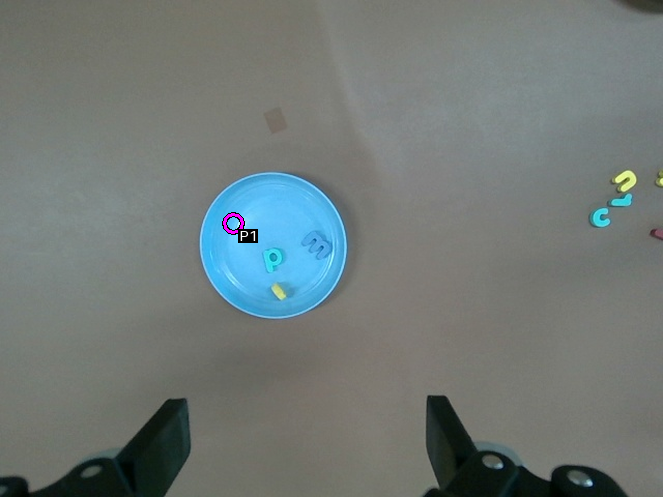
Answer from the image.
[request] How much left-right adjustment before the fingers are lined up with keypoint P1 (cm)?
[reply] 13.0 cm to the left, roughly.
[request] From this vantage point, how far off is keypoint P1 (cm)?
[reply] Approximately 55.3 cm.
